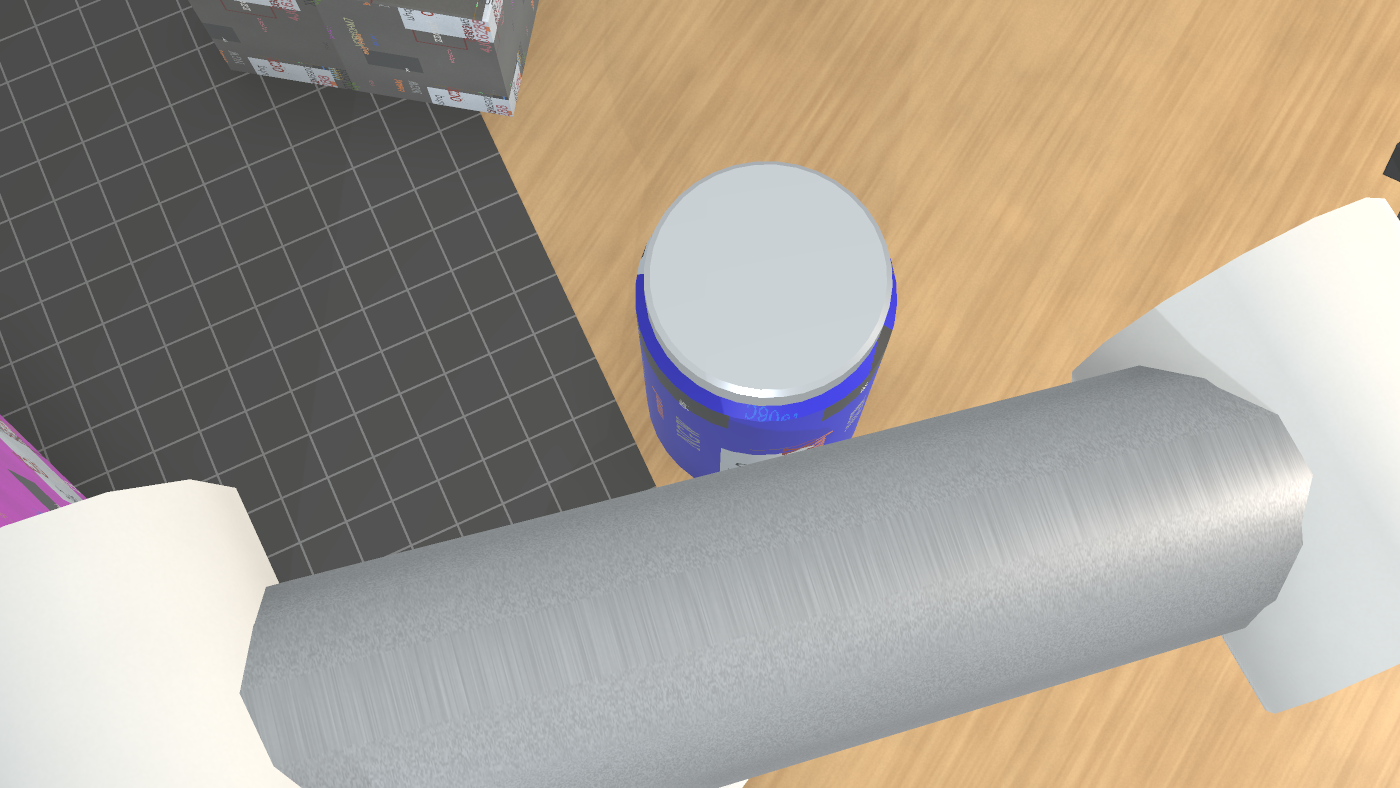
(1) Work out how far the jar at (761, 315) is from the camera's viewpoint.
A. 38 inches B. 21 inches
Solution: B. 21 inches
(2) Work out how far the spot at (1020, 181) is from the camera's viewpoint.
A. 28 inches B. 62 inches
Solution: A. 28 inches
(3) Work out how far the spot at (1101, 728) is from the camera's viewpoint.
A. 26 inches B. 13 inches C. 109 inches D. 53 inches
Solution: A. 26 inches
